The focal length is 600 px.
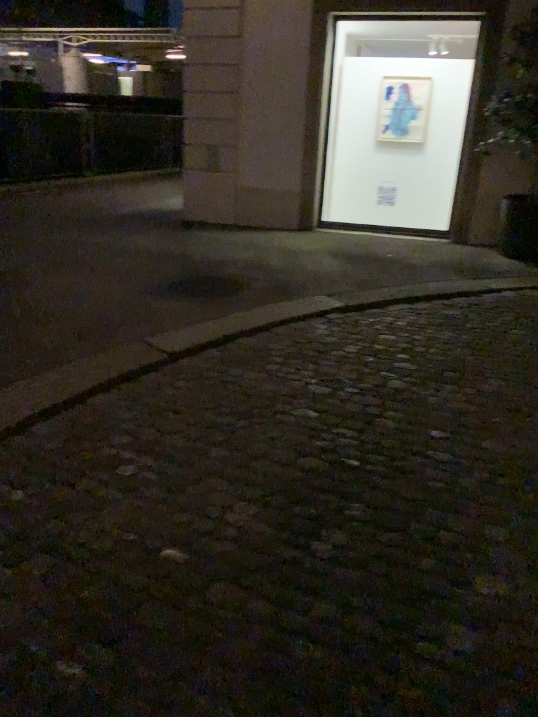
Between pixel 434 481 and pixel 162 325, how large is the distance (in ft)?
7.13

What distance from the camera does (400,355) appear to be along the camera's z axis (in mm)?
3521

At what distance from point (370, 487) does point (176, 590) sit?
86 cm

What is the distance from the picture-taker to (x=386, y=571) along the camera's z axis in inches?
72.8

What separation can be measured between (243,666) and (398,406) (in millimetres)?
1642

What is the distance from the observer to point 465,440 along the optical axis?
2.61m

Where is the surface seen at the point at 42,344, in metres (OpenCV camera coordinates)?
(-1.31, -0.04, 3.46)

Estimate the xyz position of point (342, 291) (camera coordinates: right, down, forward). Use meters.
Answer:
(0.59, -0.48, 4.77)

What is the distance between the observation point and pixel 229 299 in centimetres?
443

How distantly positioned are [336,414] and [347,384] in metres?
0.36

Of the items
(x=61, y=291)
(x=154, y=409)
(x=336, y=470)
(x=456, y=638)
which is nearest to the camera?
(x=456, y=638)

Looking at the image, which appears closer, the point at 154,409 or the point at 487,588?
the point at 487,588

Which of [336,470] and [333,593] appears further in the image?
[336,470]

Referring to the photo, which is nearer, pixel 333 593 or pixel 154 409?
pixel 333 593

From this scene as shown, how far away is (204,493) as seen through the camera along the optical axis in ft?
7.39

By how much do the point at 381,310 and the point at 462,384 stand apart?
50.8 inches

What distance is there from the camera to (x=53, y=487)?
228 centimetres

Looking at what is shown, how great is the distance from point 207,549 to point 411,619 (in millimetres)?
677

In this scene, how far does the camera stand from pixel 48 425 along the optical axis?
8.95 ft

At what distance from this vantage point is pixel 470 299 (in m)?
4.61

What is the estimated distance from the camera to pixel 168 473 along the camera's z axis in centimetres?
238

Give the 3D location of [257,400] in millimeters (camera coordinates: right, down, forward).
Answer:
(-51, 250, 2982)

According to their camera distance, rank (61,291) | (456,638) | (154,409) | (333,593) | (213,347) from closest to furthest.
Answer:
(456,638) < (333,593) < (154,409) < (213,347) < (61,291)
